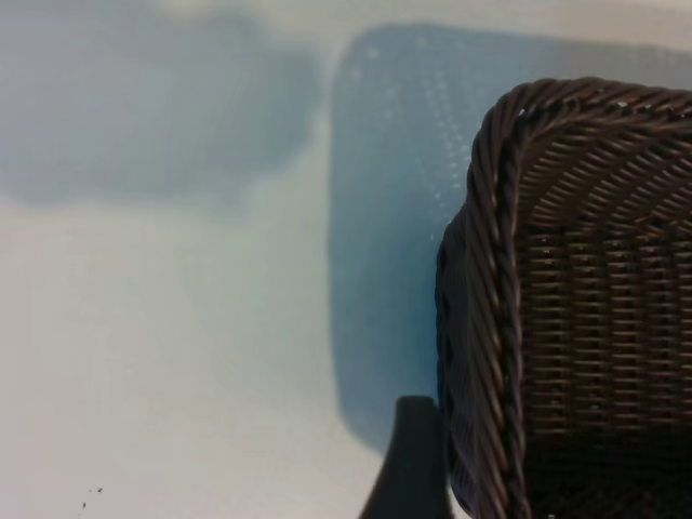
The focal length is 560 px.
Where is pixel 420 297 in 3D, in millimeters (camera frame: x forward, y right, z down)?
(245, 29, 23)

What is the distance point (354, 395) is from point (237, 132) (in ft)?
0.398

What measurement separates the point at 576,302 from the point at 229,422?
15.4 centimetres

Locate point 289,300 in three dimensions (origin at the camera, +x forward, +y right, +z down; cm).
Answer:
(23.5, -2.7, 2.3)

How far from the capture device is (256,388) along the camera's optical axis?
23.2 centimetres

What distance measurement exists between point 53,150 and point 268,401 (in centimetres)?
13.1

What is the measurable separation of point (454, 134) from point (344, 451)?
5.78 inches

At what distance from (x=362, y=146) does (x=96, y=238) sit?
0.114 metres

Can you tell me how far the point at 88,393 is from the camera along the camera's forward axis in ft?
0.721

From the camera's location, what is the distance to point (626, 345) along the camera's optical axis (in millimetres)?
244

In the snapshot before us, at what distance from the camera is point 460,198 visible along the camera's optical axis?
250mm

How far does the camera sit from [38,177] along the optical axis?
0.710ft

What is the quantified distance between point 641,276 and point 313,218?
146 mm

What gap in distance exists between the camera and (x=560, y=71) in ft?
0.856

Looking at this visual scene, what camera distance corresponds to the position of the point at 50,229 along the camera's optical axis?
0.713 ft

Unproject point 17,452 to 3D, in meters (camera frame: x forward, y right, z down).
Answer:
(0.214, -0.127, 0.079)

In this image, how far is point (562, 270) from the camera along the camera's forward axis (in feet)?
0.785

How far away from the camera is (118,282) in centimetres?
22.2
